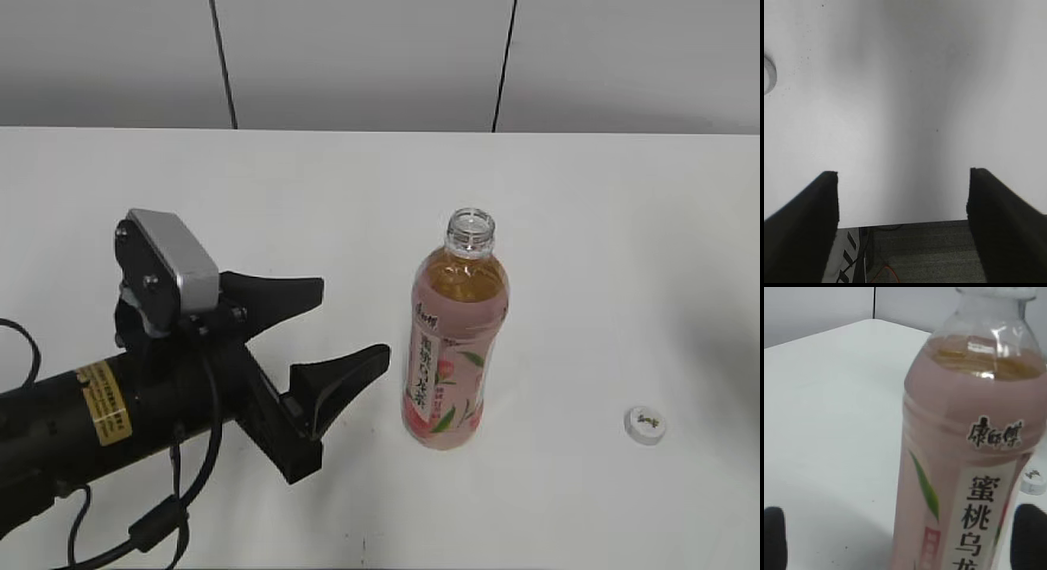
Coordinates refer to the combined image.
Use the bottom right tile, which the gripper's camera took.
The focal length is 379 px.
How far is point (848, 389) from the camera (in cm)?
52.1
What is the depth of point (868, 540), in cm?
29.2
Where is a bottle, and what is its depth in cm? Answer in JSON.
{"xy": [899, 557], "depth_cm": 19.8}
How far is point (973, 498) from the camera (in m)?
0.159
